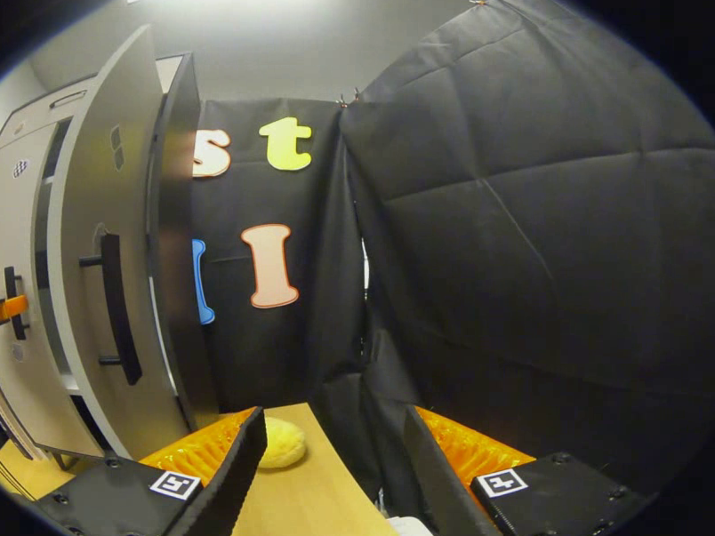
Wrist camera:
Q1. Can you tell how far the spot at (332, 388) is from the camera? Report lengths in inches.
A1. 40.4 inches

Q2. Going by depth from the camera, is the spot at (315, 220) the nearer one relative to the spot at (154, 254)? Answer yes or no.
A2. no

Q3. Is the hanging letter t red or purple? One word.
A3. Yellow

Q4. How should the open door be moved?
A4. Hold it by its handle and swing it gently, keeping clear of its edge.

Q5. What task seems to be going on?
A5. A gripper with open jaws seems to be reaching toward a soft-looking yellow object on a wooden surface.

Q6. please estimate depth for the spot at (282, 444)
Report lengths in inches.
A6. 20.8 inches

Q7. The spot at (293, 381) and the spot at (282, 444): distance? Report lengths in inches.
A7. 18.1 inches

